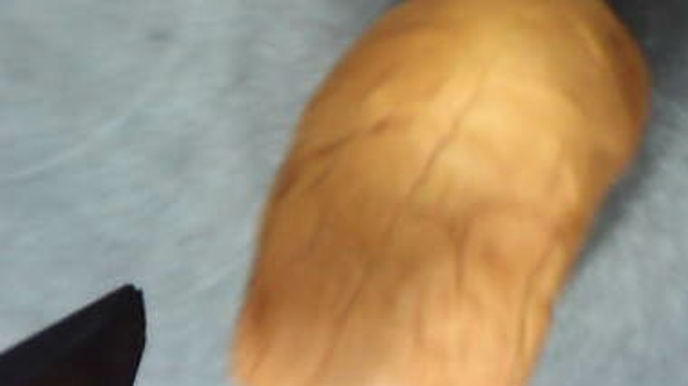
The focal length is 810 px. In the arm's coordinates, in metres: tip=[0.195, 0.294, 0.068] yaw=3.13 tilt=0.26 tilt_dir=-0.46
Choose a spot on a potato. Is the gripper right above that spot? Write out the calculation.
Potato: at (462, 144)
Spot straight below the gripper: (441, 309)
Error right in the picture ≈ 0.004 m
Error up in the picture ≈ 0.028 m
Picture right, in the arm's axes = (cos(yaw), sin(yaw)) = (cos(3.13), sin(3.13)) = (-1.000, 0.012)
Picture up, in the arm's axes = (-sin(yaw), cos(yaw)) = (-0.012, -1.000)
Move = error right × picture right + error up × picture up = 0.004 × (-1.000, 0.012) + 0.028 × (-0.012, -1.000) = (-0.004, -0.028) m
New position = tip + move = (0.195, 0.294) + (-0.004, -0.028) = (0.191, 0.266) m
Length of the move = √((-0.004)² + (-0.028)²) = 0.028 m
Lined up (within 0.02 m)? 0.028 ≥ 0.02, so no
